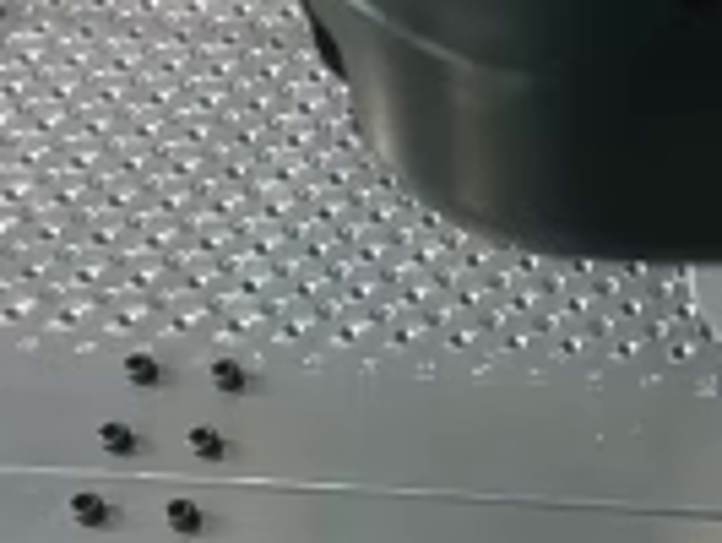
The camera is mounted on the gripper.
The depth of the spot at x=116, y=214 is 661 mm.
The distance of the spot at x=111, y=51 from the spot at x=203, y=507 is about 248 mm.
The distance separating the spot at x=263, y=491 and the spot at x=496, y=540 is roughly 80 mm.
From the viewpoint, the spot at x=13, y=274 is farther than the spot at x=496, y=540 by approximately 113 mm.
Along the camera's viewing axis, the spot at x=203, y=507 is 557 mm out.
